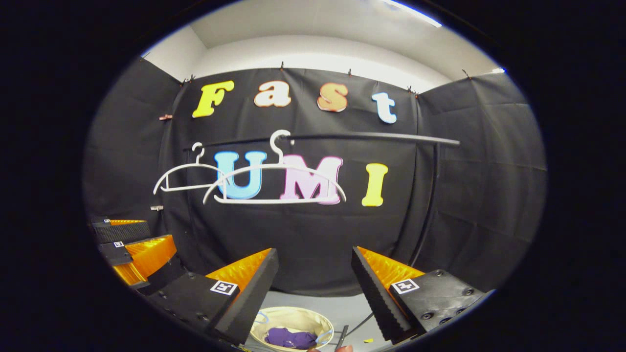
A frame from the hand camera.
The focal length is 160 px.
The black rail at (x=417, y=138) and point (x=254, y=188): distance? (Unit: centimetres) 81.4 centimetres
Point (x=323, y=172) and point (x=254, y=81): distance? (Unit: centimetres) 85.8 centimetres
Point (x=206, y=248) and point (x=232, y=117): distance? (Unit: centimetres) 103.5 centimetres
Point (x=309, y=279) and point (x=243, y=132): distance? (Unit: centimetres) 123.0 centimetres
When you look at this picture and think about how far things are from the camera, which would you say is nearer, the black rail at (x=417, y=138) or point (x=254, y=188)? the black rail at (x=417, y=138)
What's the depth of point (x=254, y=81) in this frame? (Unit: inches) 32.2 inches
